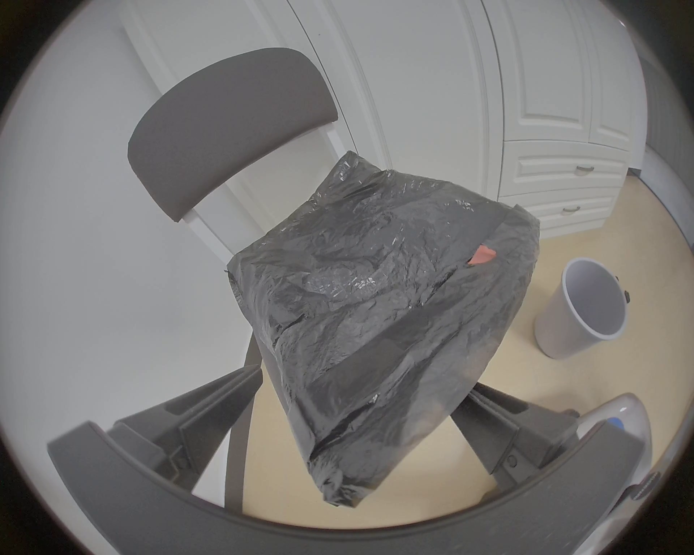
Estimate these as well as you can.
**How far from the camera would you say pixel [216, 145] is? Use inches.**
8.8in

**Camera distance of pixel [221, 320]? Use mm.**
629mm

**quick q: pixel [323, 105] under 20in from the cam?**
yes

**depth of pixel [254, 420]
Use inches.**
23.3in

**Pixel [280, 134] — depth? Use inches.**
10.8in

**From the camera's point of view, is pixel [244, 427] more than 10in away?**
yes

